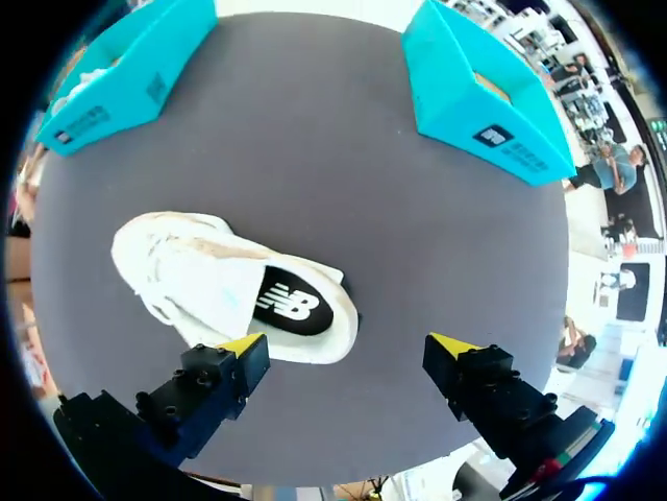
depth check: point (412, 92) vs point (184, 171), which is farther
Point (412, 92).

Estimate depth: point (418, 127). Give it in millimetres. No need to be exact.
283 mm.

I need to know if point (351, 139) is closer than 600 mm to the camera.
Yes.

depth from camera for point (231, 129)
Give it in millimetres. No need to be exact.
221 mm.

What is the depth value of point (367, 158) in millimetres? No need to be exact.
267 mm.

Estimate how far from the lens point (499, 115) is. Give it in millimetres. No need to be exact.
193 mm.

